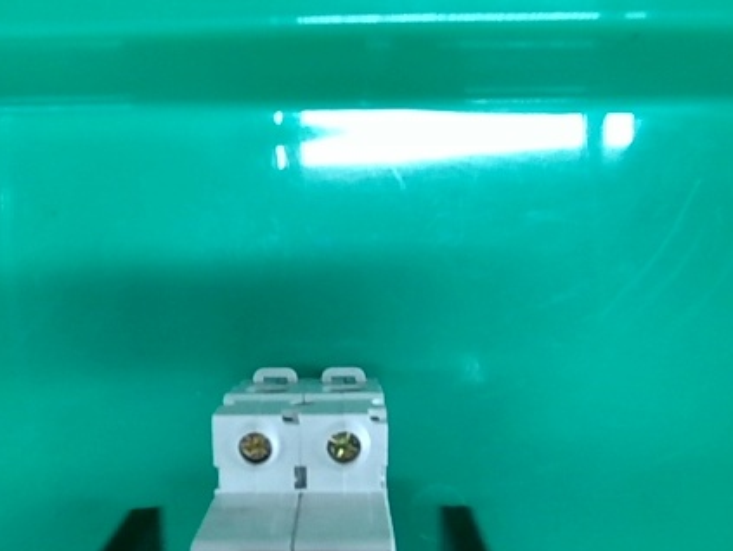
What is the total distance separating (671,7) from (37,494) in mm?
193

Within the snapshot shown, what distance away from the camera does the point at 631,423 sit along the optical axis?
0.177 meters

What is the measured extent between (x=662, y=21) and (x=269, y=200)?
97 mm

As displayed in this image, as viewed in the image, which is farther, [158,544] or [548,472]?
[548,472]

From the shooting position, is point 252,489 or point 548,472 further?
point 548,472

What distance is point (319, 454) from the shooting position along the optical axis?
13.8 cm

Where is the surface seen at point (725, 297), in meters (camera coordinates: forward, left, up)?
(0.174, -0.092, -0.006)

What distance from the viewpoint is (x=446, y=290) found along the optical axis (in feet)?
0.566

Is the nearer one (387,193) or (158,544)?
(158,544)

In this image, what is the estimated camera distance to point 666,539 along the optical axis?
0.179 m

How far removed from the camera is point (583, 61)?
0.512ft

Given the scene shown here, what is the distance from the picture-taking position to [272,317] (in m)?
0.172

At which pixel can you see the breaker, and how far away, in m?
(297, 548), 0.120 m

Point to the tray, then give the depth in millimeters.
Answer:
(305, 26), 144 millimeters

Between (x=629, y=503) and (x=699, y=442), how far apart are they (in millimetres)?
24

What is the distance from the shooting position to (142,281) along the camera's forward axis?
6.70 inches

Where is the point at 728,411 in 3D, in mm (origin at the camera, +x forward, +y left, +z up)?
(177, -95, -36)

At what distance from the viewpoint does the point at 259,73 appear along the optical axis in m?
0.157
